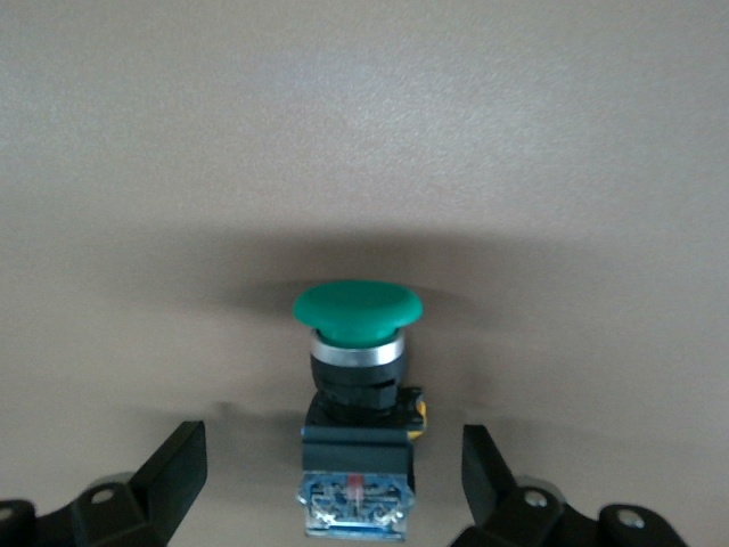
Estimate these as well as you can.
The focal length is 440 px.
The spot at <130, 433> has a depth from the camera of 169 mm.
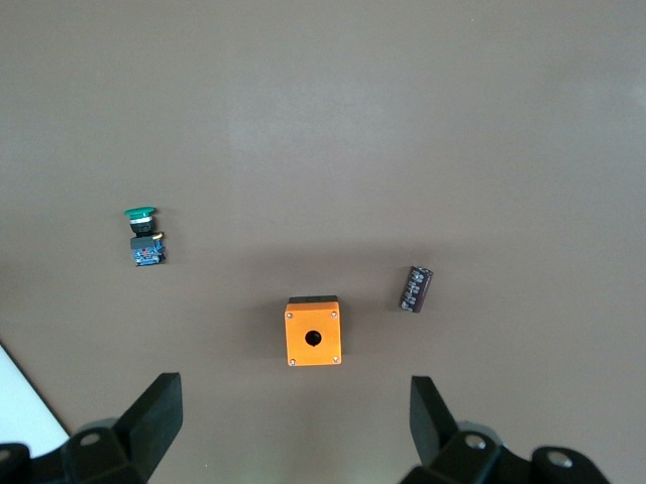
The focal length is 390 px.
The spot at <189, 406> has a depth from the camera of 604 mm.
